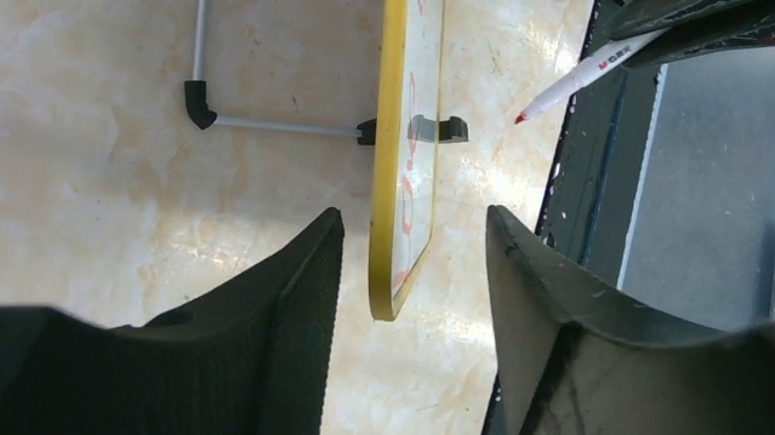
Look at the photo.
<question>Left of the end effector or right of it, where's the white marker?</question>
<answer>right</answer>
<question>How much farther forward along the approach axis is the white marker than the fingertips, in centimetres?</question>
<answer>9.2</answer>
